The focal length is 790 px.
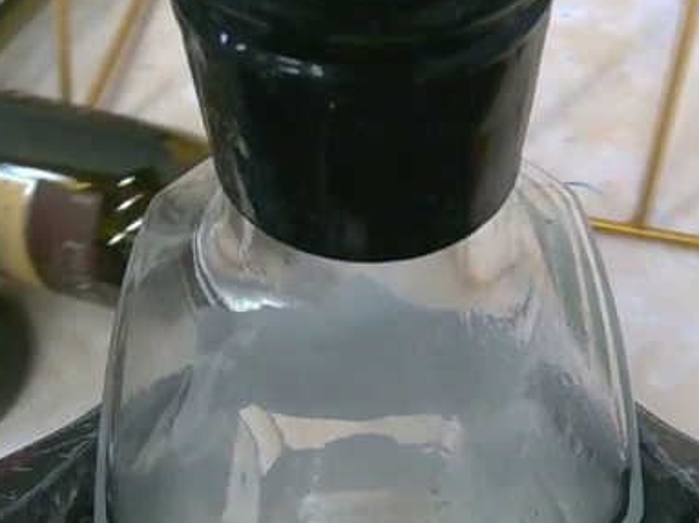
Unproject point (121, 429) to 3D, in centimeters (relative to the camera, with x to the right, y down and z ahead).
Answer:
(-2.7, 2.0, 9.6)

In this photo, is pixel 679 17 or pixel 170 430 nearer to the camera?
pixel 170 430

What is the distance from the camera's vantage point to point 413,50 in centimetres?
6.1

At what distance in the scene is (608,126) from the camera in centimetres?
33.7

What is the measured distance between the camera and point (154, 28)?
0.397 m

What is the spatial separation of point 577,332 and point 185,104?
314 mm

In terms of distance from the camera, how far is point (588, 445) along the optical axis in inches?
3.45

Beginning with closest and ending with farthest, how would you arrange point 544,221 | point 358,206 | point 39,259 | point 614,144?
point 358,206 → point 544,221 → point 39,259 → point 614,144

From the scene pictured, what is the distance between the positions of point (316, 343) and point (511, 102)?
0.033m

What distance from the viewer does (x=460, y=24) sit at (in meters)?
0.060

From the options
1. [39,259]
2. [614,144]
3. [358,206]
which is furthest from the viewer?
[614,144]

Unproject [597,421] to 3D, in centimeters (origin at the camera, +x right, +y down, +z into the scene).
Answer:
(2.9, 1.9, 9.0)

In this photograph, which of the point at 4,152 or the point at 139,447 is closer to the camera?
the point at 139,447

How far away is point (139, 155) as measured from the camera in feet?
0.955

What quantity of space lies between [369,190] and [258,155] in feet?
0.035

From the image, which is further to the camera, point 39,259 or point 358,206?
point 39,259

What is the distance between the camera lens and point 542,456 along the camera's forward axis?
0.276ft

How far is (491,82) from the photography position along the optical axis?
0.218 ft

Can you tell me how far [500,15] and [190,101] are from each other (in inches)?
13.07

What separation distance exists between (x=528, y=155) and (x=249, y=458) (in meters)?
0.276

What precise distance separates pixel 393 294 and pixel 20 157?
243 millimetres

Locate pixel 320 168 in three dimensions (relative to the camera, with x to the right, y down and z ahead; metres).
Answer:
(-0.002, -0.008, 0.071)

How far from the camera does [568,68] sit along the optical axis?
35.1cm
